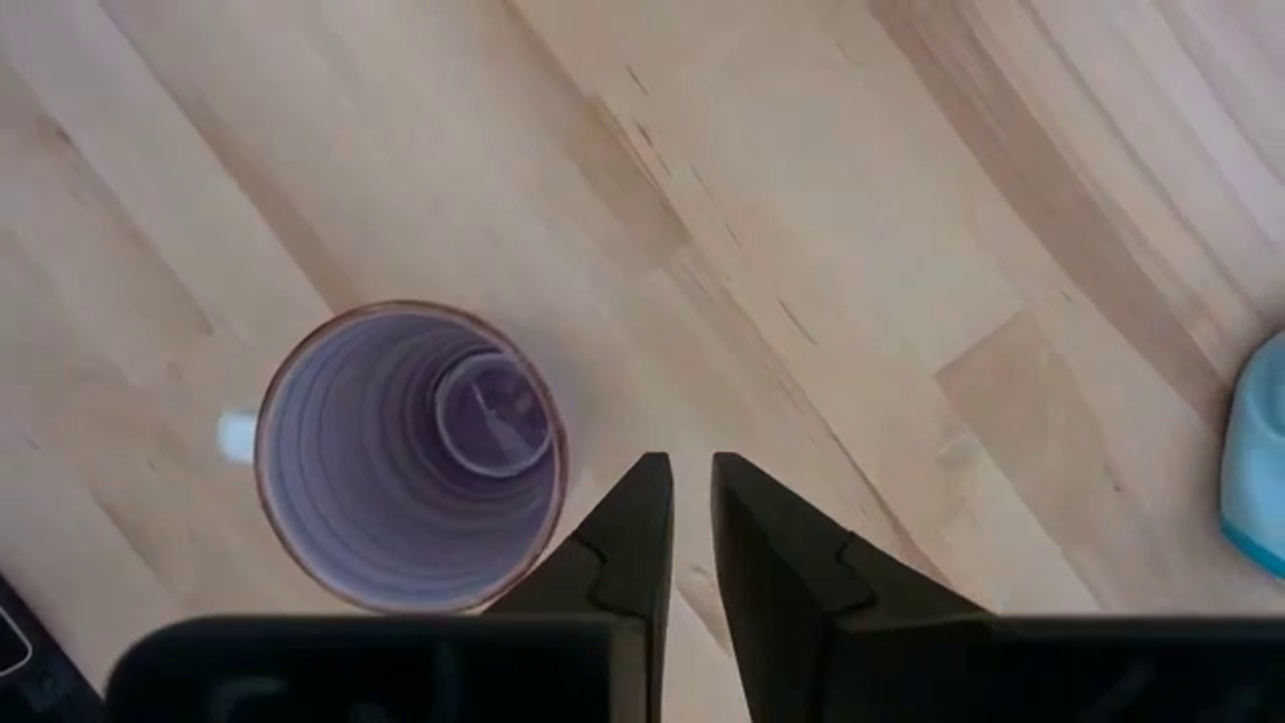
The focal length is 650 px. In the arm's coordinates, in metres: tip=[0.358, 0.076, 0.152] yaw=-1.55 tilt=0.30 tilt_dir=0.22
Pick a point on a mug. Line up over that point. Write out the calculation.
Mug: pixel (412, 456)
Where the gripper would land: (688, 386)
Gap right in the picture: about -0.105 m
Gap up in the picture: about -0.025 m
Picture right, in the arm's axes = (cos(yaw), sin(yaw)) = (cos(-1.55), sin(-1.55)) = (0.021, -1.000)
Picture up, in the arm's axes = (-sin(yaw), cos(yaw)) = (1.000, 0.021)
Move = gap right * picture right + gap up * picture up = -0.105 * (0.021, -1.000) + (-0.025) * (1.000, 0.021) = (-0.027, 0.104) m
Target = tip + move = (0.358, 0.076) + (-0.027, 0.104) = (0.331, 0.180) m
Distance to move = sqrt((-0.027)^2 + 0.104^2) = 0.107 m
Already lined up (within 0.02 m)? 0.107 >= 0.02, so no
